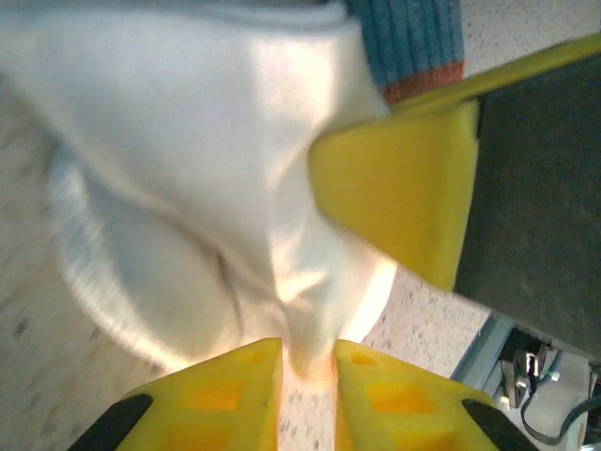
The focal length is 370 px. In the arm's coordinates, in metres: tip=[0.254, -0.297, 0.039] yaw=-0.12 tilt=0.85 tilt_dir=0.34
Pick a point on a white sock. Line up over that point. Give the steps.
White sock: pixel (189, 169)
Where the gripper would land: (254, 334)
Gap right in the picture ≈ -0.027 m
Gap up in the picture ≈ 0.048 m
Picture right, in the arm's axes = (cos(yaw), sin(yaw)) = (cos(-0.12), sin(-0.12)) = (0.993, -0.120)
Picture up, in the arm's axes = (-sin(yaw), cos(yaw)) = (0.120, 0.993)
Move = gap right × picture right + gap up × picture up = -0.027 × (0.993, -0.120) + 0.048 × (0.120, 0.993) = (-0.021, 0.051) m
Target = tip + move = (0.254, -0.297) + (-0.021, 0.051) = (0.233, -0.246) m
Distance to move = √((-0.021)² + 0.051²) = 0.055 m
Lined up before moving (within 0.02 m)? 0.055 ≥ 0.02, so no
